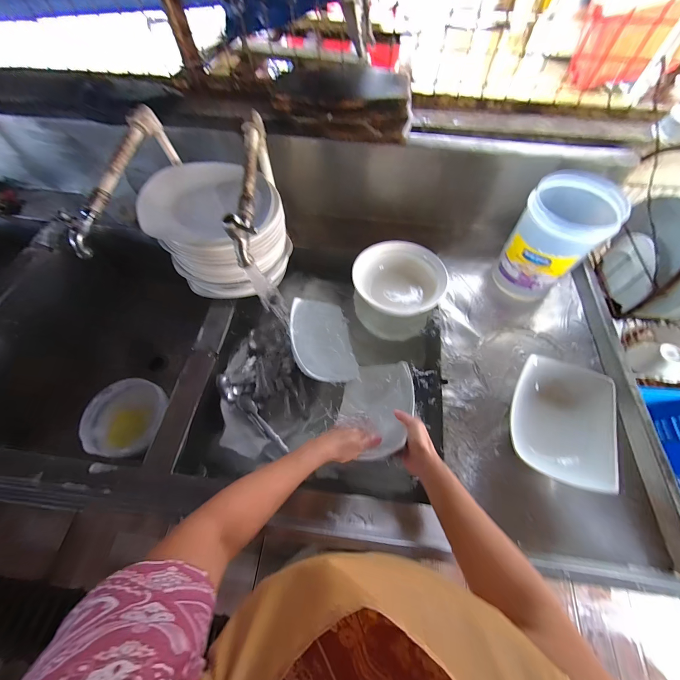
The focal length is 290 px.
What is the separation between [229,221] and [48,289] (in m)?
0.738

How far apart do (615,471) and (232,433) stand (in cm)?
67.3

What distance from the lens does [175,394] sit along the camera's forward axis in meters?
0.604

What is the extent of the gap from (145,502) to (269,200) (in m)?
0.608

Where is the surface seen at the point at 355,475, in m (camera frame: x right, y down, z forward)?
(0.031, 0.272, 0.584)

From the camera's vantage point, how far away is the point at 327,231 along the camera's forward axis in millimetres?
872

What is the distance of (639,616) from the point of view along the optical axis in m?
1.058

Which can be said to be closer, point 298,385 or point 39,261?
point 298,385

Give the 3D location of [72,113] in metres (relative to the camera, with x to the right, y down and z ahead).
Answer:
(-0.609, -0.515, 0.659)

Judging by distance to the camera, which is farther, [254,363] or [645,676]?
[645,676]

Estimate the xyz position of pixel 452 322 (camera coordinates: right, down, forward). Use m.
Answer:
(0.265, -0.042, 0.684)

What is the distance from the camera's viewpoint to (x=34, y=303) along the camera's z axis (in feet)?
2.503

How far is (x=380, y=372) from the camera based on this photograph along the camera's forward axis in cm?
64.8

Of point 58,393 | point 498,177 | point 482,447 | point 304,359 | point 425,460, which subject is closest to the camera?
point 425,460

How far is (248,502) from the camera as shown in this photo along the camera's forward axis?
0.365 meters

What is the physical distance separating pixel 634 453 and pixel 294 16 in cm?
109.5

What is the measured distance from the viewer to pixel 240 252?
458mm

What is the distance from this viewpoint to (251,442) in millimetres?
589

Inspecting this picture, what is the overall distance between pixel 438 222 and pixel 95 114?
0.869 metres

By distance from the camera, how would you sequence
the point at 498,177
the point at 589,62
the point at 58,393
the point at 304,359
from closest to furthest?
the point at 304,359, the point at 498,177, the point at 58,393, the point at 589,62

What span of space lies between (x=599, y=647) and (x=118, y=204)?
2.056m

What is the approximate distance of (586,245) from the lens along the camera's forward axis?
563 mm

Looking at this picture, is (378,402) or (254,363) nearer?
(378,402)
